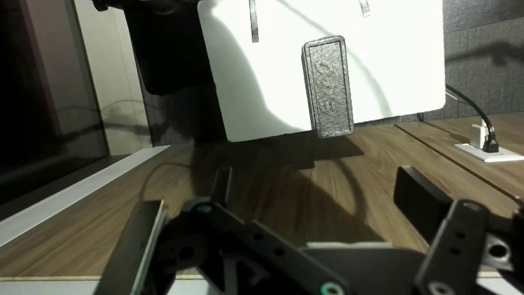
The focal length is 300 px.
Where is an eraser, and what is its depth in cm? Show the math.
Pixel: (330, 88)
Edges: (321, 38), (334, 136)
Size in pixels = √((334 - 321)² + (136 - 38)²) = 99 px
Real size ≈ 13.2 cm
Distance = focal length · real size / size in pixels = 300 · 13.2 / 99 = 40.0 cm
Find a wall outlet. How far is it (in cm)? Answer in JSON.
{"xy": [503, 156], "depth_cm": 66.9}
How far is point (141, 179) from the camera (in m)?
0.90
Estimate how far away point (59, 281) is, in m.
0.44
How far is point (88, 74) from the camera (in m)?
1.30
